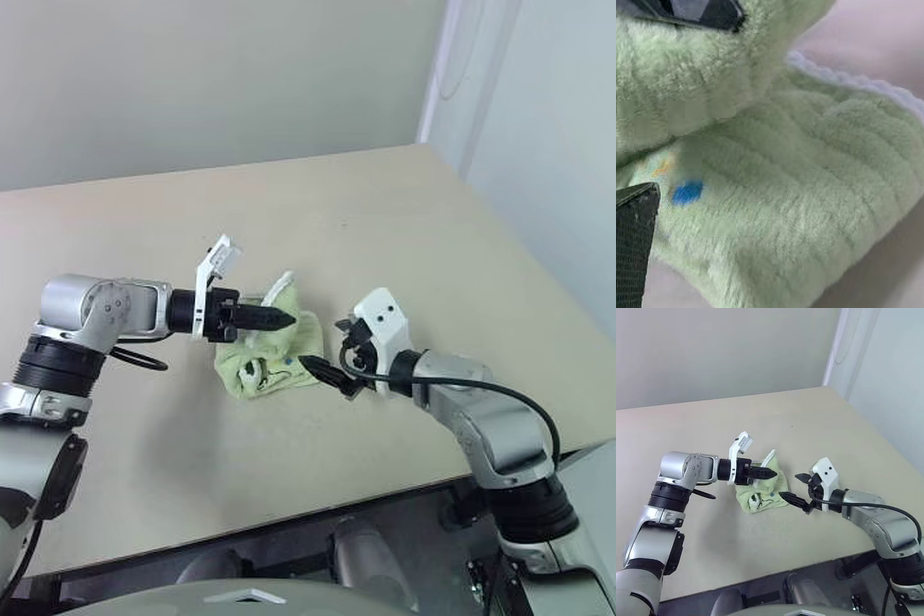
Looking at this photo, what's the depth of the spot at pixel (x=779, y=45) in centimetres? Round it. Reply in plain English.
Approximately 10 cm.

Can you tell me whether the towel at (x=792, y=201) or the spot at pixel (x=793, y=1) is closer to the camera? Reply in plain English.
That would be the spot at pixel (x=793, y=1).

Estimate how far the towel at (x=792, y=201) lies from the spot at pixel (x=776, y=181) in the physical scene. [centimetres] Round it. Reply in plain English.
About 1 cm.

